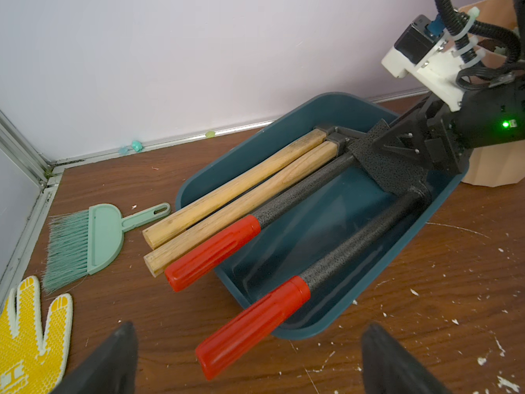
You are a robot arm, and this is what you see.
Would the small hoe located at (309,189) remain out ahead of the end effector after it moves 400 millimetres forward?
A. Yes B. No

B. No

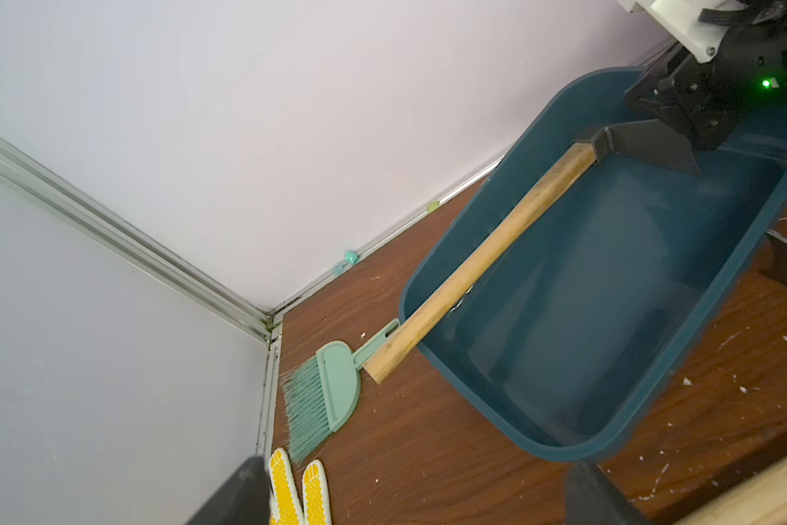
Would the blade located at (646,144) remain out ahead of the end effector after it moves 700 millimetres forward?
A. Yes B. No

B. No

